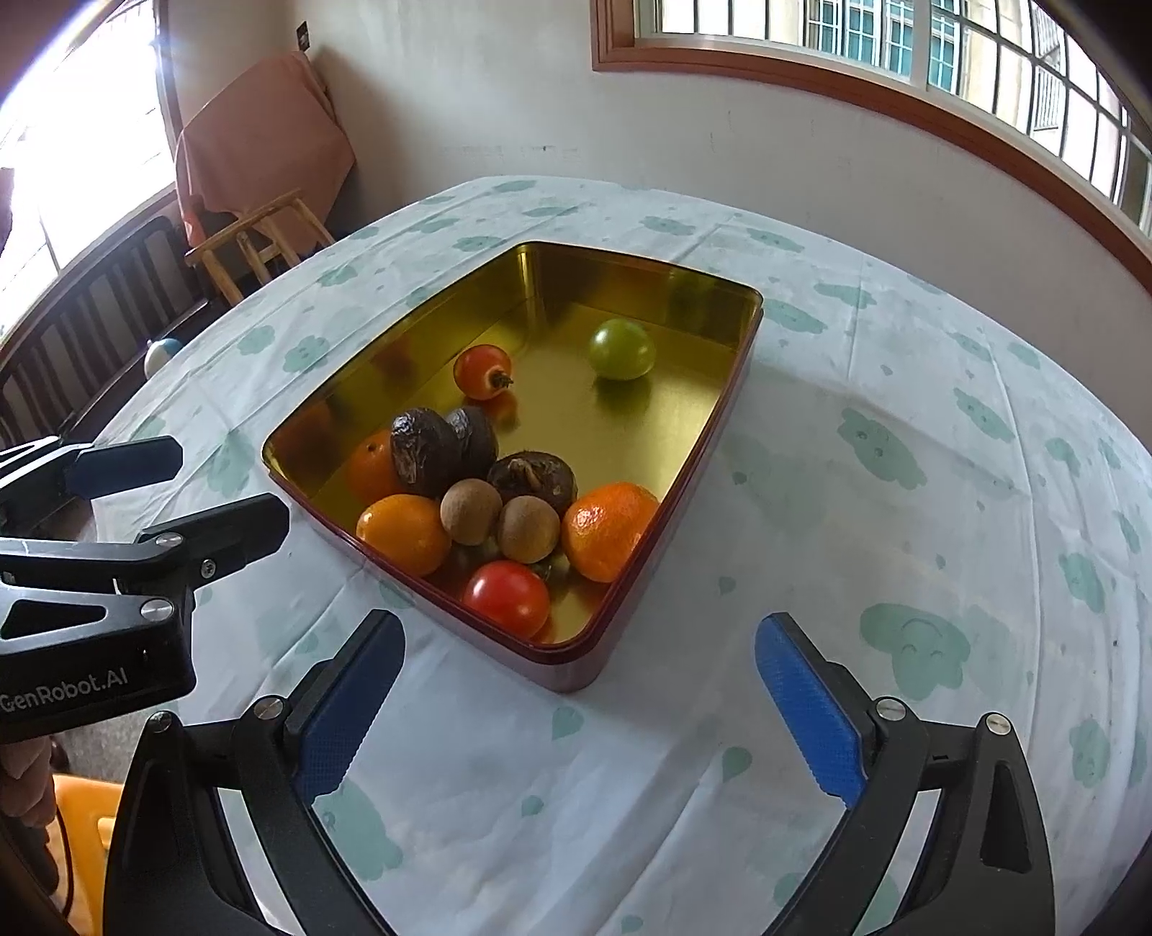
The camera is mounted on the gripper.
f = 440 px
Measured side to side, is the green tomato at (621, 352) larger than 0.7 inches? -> Yes
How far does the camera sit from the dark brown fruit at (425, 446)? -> About 7.0 inches
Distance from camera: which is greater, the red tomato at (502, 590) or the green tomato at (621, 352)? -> The green tomato
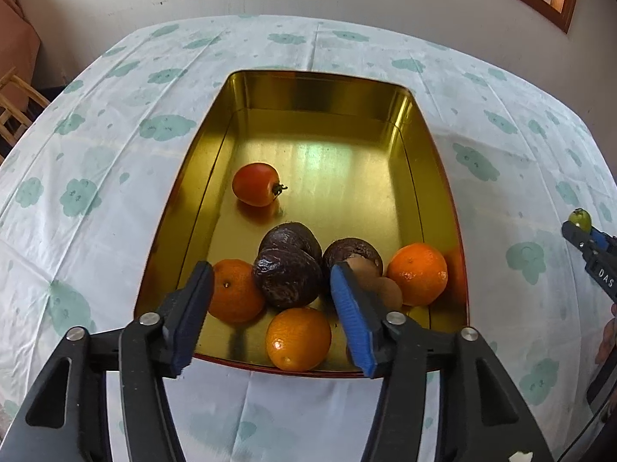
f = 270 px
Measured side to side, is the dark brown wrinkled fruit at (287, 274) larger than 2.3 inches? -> No
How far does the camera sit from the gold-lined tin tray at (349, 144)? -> About 9.1 inches
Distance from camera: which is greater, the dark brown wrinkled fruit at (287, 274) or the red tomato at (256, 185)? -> The red tomato
